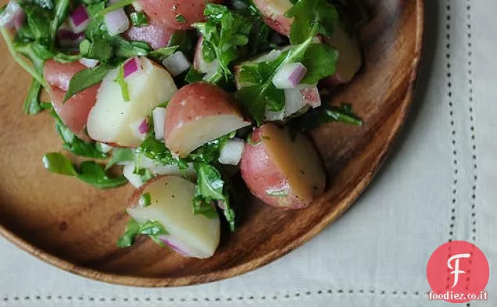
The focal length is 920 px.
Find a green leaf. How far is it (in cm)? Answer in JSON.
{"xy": [223, 38], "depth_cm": 42.0}
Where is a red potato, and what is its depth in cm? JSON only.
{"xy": [282, 168], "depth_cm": 42.6}
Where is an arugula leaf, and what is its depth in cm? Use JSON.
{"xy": [83, 172], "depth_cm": 46.4}
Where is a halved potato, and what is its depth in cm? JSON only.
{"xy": [177, 216], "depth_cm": 43.8}
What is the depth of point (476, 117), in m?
0.46
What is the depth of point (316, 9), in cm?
41.4
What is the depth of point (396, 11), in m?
0.44
